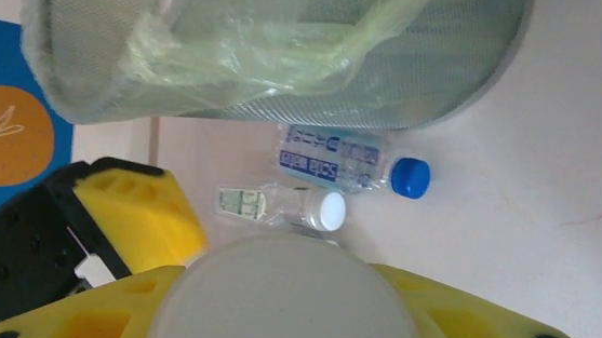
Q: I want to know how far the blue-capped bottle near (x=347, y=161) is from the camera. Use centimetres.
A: Roughly 36.7 centimetres
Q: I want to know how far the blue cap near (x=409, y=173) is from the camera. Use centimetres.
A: Roughly 33.6 centimetres
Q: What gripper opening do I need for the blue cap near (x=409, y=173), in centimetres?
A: Roughly 3.1 centimetres
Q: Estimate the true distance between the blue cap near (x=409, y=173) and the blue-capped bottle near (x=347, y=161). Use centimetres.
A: Roughly 5.4 centimetres
